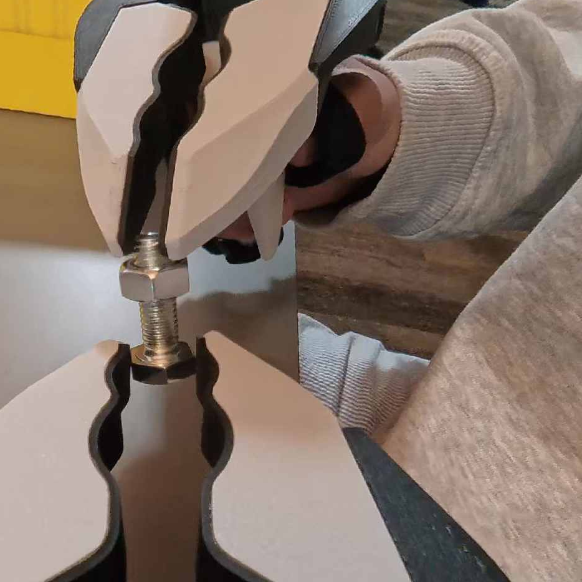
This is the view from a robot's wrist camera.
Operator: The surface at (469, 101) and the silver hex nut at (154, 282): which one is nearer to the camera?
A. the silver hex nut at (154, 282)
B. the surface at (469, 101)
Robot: A.
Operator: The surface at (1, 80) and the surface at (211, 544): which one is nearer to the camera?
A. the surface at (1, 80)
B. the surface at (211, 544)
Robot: B.
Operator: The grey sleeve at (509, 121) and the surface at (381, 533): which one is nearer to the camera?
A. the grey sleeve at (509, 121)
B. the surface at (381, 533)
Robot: B.
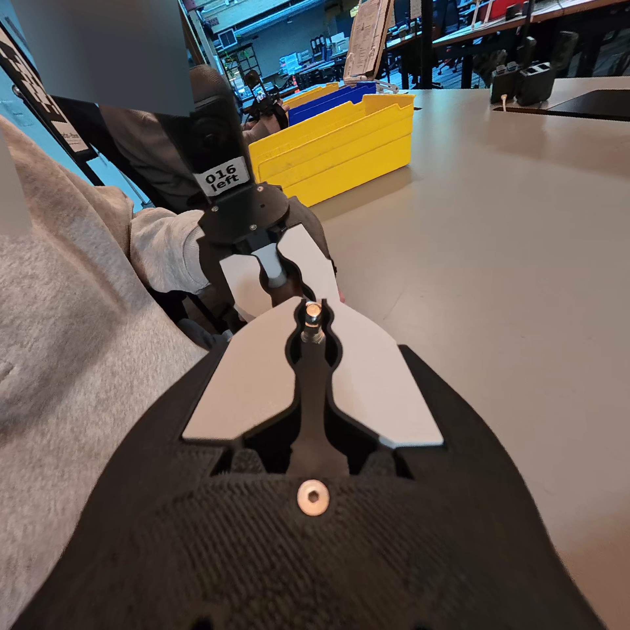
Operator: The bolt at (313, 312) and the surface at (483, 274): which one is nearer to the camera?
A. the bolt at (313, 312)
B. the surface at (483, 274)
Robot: A.
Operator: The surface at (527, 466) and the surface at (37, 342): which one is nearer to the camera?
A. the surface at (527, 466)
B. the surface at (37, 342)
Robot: A.
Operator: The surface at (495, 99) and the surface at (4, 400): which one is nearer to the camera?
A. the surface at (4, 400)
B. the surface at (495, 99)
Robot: A.
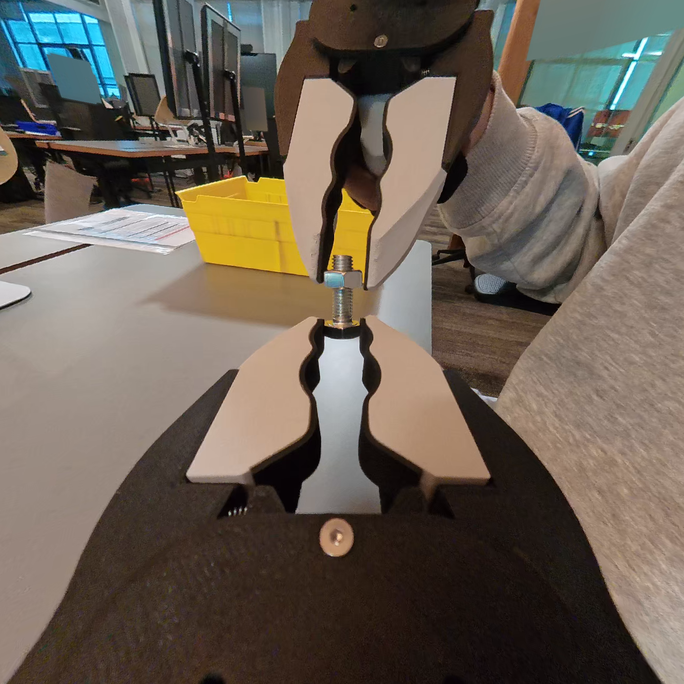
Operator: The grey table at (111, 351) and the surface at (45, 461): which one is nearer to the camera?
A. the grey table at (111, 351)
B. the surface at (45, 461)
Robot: B.
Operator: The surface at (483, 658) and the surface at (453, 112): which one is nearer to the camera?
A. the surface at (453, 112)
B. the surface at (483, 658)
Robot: B.
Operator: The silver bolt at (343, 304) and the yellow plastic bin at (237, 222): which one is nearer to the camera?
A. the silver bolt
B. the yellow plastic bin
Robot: A.
